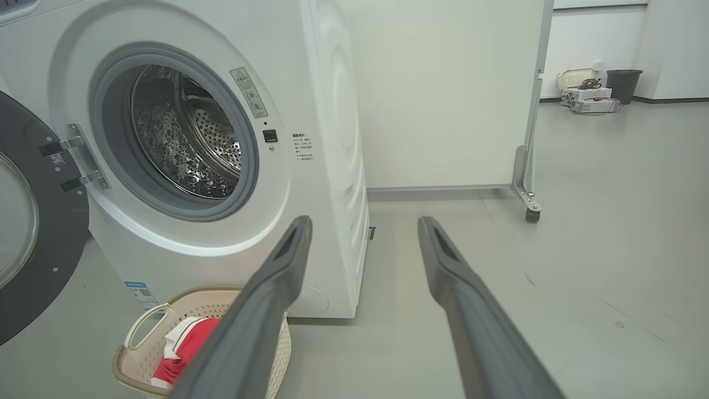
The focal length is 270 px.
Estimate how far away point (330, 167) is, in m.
0.494
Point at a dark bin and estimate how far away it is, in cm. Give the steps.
Location: (622, 86)
Edges: (606, 85), (635, 87)
Size in pixels = √((635 - 606)² + (87 - 85)²) = 29 px
Real size ≈ 28.4 cm
Depth = focal length · real size / size in pixels = 270 · 28.4 / 29 = 264.4 cm
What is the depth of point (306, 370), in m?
0.599
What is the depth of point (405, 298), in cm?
74.9
